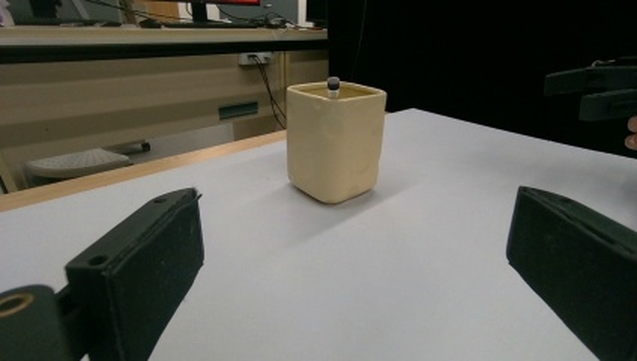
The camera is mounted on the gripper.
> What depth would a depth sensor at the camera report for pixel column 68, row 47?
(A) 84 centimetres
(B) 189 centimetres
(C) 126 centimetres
A
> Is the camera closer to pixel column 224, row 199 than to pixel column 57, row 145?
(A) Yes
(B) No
A
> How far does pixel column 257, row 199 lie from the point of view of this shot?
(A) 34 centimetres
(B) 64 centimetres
A
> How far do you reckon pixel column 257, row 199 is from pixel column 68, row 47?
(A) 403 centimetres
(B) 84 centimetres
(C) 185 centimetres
B
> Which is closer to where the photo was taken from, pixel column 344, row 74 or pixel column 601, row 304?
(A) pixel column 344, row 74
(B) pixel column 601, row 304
B
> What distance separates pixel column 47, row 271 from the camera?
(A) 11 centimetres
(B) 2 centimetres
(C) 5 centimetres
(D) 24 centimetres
D
